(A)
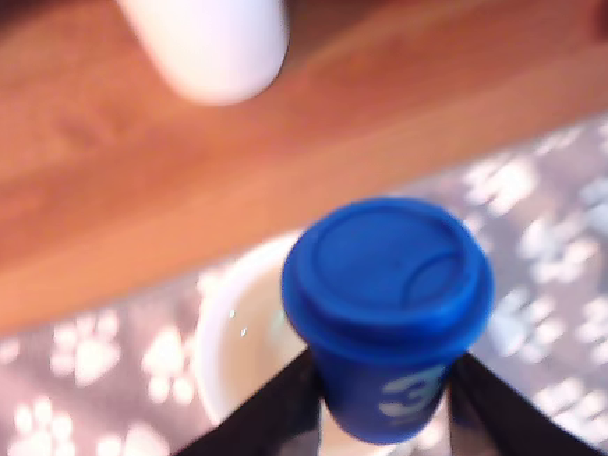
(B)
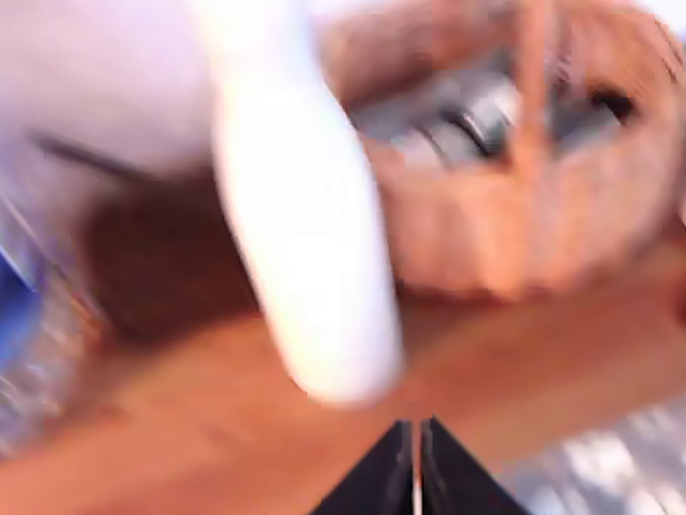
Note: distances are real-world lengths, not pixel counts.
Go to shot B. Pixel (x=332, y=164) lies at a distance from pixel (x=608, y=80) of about 0.268 m.
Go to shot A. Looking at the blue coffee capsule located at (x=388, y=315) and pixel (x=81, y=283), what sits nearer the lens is the blue coffee capsule located at (x=388, y=315).
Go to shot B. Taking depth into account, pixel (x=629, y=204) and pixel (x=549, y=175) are 0.069 m apart.
